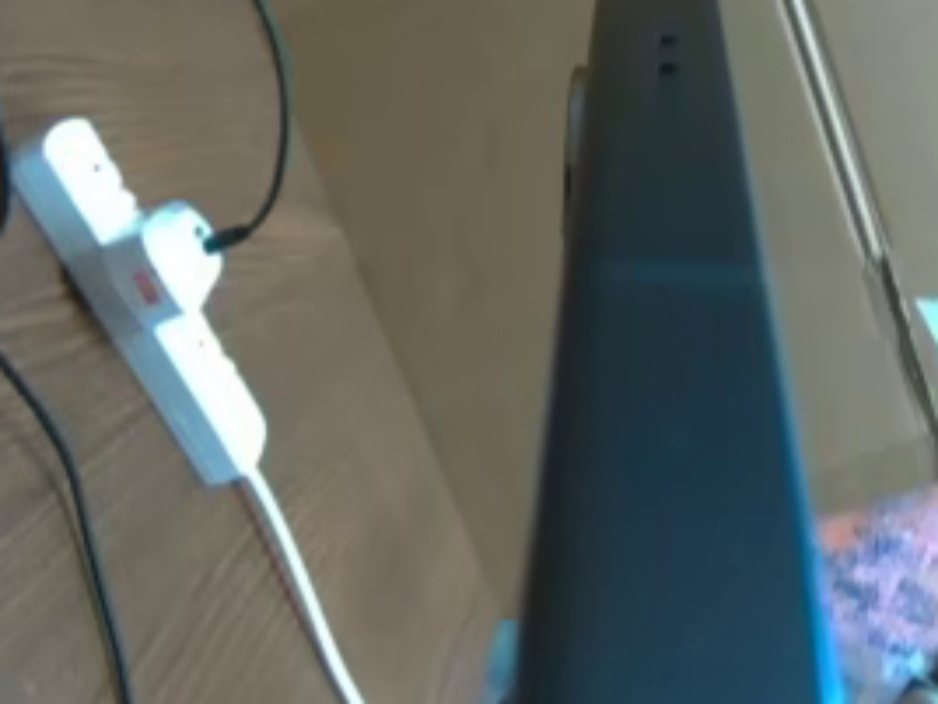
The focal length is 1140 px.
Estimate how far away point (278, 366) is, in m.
0.78
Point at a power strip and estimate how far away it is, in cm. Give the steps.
Pixel: (138, 264)
Edge pixels: (57, 124), (262, 442)
Span in the image = √((262 - 57)² + (442 - 124)²) = 378 px
Actual span ≈ 20.0 cm
Depth = focal length · actual span / span in the image = 1140 · 20.0 / 378 = 60.3 cm
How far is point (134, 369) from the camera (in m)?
0.59
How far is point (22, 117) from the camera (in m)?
0.58
